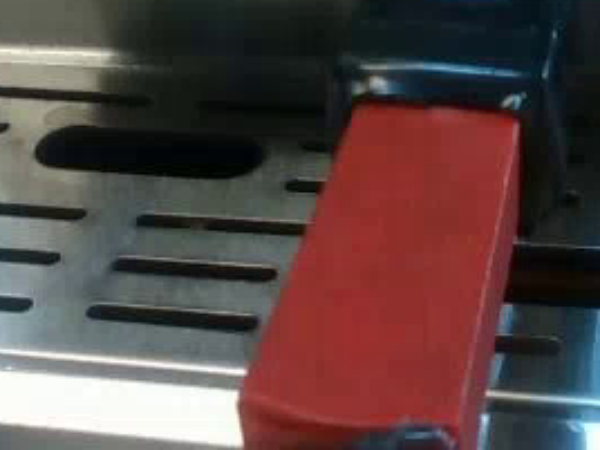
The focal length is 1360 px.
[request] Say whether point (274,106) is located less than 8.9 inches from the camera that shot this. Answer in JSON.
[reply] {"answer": false}
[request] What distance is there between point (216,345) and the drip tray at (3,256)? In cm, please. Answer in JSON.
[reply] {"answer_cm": 6.3}
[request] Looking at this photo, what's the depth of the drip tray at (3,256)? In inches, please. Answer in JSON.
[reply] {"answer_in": 12.1}
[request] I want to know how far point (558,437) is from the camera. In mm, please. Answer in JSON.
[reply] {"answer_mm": 244}
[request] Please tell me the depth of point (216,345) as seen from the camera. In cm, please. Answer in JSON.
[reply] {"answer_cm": 27.3}
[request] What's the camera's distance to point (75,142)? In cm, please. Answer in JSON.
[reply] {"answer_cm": 34.0}
